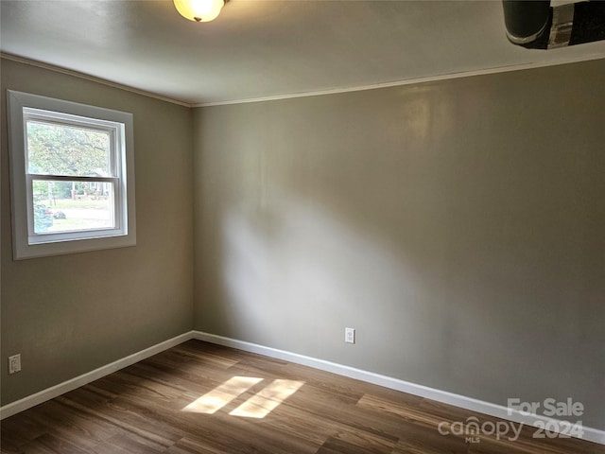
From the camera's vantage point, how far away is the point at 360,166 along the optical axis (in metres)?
3.13

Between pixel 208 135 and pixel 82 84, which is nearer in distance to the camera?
pixel 82 84

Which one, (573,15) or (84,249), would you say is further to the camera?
(84,249)

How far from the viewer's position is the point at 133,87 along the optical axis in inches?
128

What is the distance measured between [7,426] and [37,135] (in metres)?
1.95

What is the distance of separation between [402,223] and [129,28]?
2.20m

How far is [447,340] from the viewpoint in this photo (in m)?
2.87

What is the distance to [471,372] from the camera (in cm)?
280

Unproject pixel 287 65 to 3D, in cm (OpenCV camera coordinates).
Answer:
(-10, -109, 261)

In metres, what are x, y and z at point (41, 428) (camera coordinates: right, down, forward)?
(-1.69, 1.30, 2.48)

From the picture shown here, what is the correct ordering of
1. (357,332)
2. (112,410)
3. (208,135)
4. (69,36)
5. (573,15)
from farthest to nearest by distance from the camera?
(208,135) → (357,332) → (112,410) → (69,36) → (573,15)

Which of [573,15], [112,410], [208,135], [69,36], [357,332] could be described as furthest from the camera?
[208,135]

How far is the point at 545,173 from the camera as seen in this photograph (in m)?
2.50

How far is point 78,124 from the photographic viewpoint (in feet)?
9.80

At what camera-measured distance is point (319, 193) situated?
332 centimetres

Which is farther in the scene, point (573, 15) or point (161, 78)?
point (161, 78)

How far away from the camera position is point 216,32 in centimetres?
205

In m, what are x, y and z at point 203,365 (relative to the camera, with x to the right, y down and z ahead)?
(-0.89, 1.25, 3.46)

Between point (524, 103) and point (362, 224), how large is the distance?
140 cm

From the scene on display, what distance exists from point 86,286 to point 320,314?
1.93 meters

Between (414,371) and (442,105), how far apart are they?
2.03 meters

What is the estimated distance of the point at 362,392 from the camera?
3018 millimetres

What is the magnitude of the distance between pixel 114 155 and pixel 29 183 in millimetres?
753
